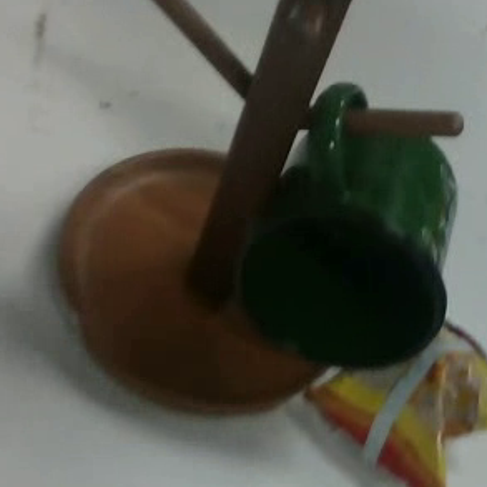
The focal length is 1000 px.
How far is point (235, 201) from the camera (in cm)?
43.2
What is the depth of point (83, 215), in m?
0.49
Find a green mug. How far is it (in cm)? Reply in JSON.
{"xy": [339, 276], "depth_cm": 46.5}
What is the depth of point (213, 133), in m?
0.57
